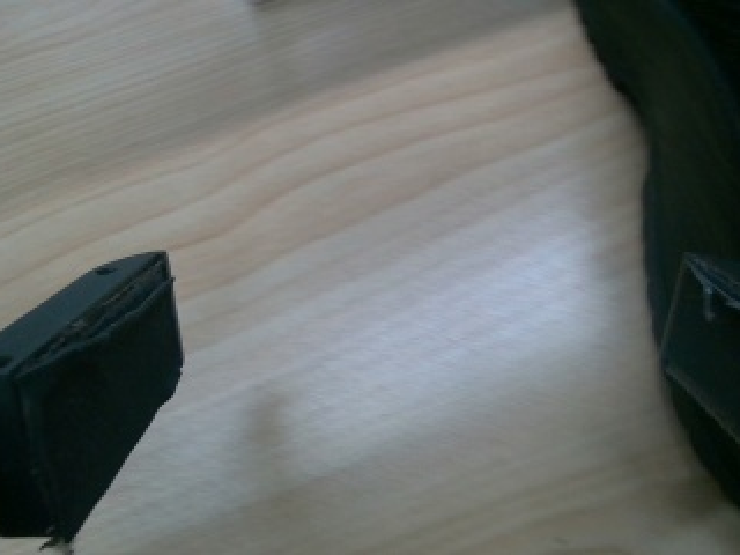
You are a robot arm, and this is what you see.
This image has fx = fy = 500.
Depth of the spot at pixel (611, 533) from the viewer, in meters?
0.102 m.
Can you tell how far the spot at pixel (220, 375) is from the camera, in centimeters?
12.5 cm.
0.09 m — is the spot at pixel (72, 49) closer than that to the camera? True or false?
False.
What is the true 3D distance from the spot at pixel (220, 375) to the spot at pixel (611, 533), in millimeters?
95 mm.
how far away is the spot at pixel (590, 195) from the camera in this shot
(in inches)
5.4 in.
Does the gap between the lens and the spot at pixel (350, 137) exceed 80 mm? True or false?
True.
